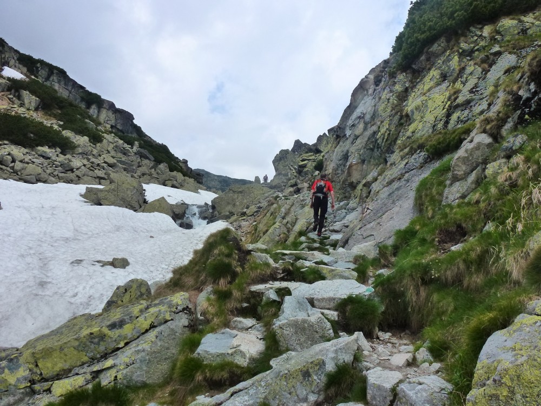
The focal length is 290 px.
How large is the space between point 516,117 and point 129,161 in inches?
2112

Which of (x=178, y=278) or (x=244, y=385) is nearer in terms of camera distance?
(x=244, y=385)

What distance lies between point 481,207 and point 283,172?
73.7 m

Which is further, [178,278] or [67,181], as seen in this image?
[67,181]

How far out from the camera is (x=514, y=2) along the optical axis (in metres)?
18.8

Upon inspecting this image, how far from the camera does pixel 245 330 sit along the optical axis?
6523mm

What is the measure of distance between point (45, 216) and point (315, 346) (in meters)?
24.2

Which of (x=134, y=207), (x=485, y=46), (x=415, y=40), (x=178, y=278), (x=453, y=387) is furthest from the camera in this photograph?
(x=134, y=207)

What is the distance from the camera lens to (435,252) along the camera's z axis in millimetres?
6590

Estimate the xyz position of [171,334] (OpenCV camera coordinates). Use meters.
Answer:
(-2.16, 2.87, 6.41)

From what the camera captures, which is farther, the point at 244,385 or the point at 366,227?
the point at 366,227

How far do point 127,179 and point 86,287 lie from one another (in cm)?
2316

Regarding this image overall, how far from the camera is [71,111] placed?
54.8m

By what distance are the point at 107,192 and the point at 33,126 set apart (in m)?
18.8

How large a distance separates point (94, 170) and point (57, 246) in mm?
21911

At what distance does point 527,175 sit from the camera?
18.4 ft

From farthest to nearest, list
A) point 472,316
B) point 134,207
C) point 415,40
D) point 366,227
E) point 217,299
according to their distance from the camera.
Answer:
point 134,207 > point 415,40 > point 366,227 > point 217,299 > point 472,316

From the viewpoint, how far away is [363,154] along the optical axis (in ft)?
77.6

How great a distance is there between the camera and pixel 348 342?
4.47 m

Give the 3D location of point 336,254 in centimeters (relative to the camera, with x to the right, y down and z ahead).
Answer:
(245, 191, 1084)

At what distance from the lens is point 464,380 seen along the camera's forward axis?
2941mm

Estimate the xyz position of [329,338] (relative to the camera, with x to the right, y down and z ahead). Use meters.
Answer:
(1.07, 2.44, 5.28)

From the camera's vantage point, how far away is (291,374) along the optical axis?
4.11 meters
